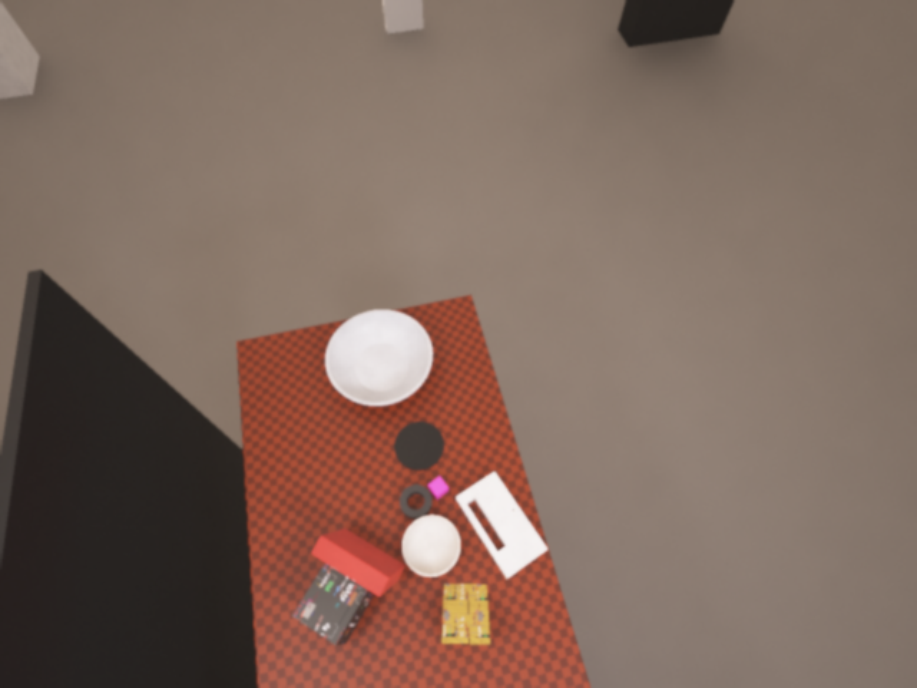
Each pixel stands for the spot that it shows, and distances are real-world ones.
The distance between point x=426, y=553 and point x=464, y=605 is 11.0 centimetres.
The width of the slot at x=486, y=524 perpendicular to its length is 1.9 centimetres.
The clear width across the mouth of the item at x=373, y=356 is 20.1 centimetres.
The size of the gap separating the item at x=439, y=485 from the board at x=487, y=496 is 2.0 centimetres.
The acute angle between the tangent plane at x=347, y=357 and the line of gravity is 53 deg.
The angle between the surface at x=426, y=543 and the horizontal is 1 deg.
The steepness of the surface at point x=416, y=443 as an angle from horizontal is 0 deg.
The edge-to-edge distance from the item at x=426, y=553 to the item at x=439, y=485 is 3.4 centimetres.
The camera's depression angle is 62 deg.
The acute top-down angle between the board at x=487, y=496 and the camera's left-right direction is 57 deg.
